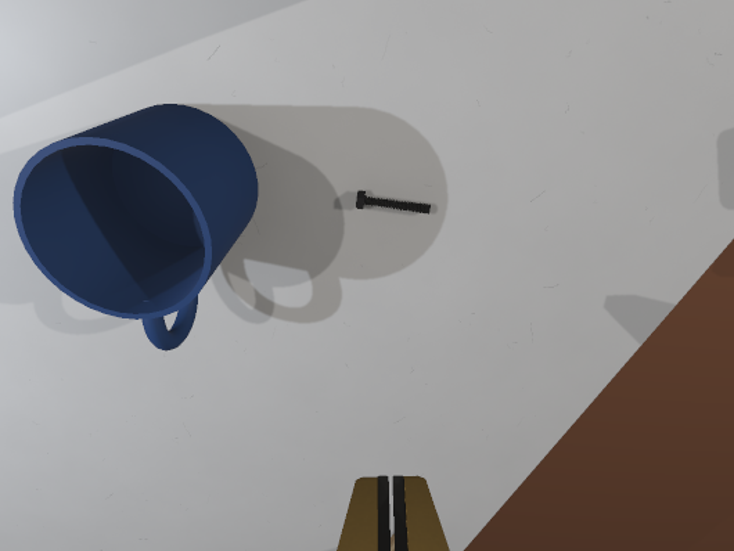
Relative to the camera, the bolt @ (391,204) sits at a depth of 26.7 cm.
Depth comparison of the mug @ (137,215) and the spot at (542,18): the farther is the mug @ (137,215).
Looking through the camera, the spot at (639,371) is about 128.7 cm away.
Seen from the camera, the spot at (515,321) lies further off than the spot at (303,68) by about 6.3 cm.
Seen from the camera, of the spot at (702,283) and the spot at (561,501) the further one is the spot at (561,501).
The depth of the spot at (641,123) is 24.6 cm.
